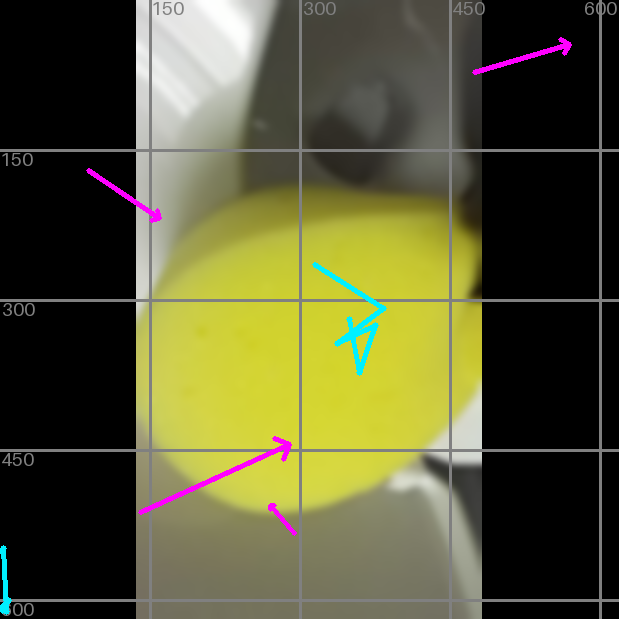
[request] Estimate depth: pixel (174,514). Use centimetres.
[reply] around 17.5cm
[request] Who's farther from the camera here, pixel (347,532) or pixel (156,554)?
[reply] pixel (347,532)
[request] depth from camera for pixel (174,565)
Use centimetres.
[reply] around 16.6cm
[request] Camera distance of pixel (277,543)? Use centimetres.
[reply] around 19.3cm
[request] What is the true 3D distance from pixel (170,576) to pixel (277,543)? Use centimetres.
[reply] around 5.9cm
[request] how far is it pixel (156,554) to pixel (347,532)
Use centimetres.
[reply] around 11.9cm
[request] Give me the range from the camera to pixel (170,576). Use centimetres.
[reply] around 16.4cm
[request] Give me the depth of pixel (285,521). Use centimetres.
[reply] around 20.1cm
